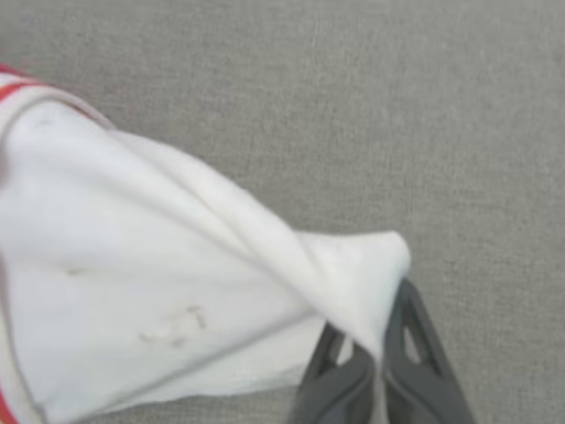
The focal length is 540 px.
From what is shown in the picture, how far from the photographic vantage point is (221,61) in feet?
0.948

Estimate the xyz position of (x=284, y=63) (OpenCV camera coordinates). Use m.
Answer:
(0.002, -0.077, 0.289)

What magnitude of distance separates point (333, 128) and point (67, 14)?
0.486 ft

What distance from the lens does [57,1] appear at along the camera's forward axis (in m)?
0.306

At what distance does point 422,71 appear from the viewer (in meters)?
0.291

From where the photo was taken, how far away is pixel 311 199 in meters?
0.256

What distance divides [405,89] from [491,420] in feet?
0.563

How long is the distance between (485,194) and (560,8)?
0.482 ft

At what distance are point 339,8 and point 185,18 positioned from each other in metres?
0.083

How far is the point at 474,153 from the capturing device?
0.269 m

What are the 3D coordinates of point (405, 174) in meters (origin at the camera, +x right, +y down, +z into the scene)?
(0.061, -0.019, 0.263)

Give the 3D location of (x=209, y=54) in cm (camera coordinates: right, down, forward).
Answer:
(-3.6, -8.0, 29.0)

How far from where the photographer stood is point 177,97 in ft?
0.914

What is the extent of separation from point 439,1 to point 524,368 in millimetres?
214

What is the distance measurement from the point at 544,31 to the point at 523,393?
0.214 meters

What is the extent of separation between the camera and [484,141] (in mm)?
273

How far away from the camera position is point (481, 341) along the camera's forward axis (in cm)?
23.0

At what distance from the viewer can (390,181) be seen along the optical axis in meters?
0.262
